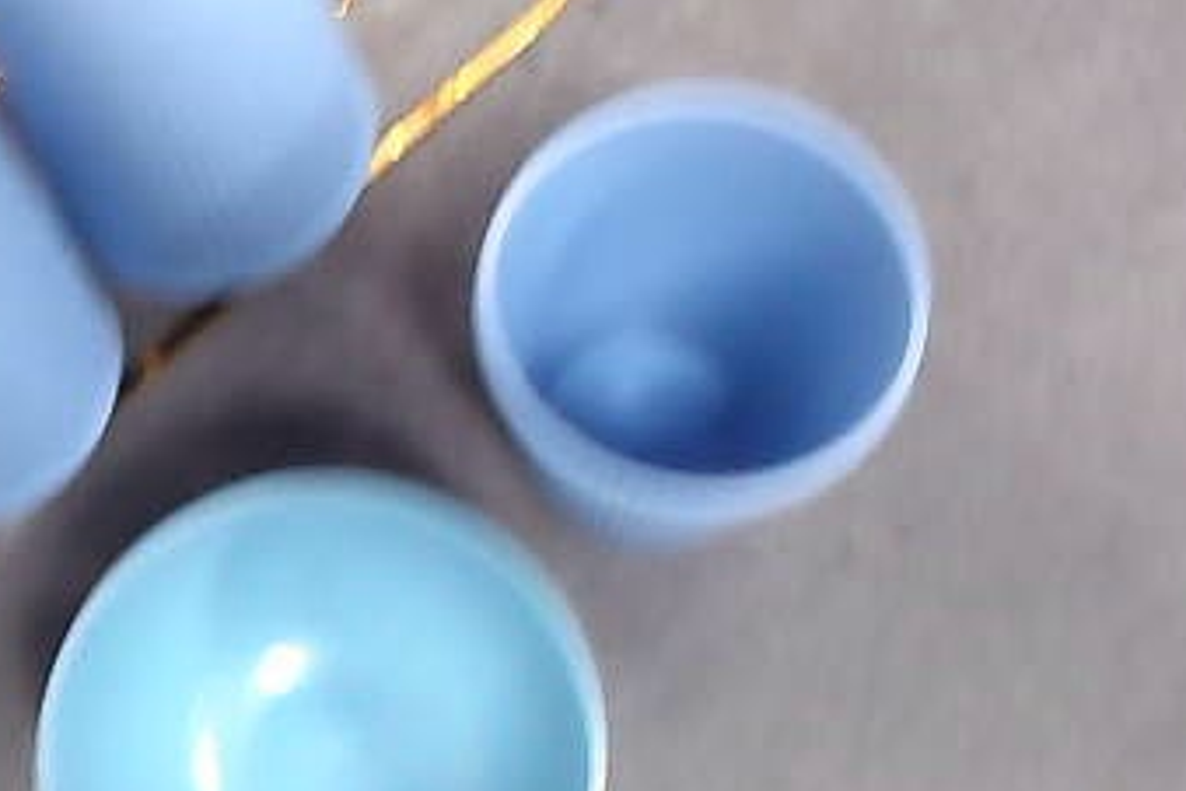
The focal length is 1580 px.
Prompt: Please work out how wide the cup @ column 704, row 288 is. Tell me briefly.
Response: Something like 8.8 centimetres.

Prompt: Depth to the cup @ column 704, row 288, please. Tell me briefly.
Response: Roughly 37.2 centimetres.

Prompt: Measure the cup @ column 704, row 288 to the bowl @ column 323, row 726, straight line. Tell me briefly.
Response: Roughly 13.8 centimetres.

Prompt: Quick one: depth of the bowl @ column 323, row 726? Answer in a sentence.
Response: It's about 38.3 centimetres away.

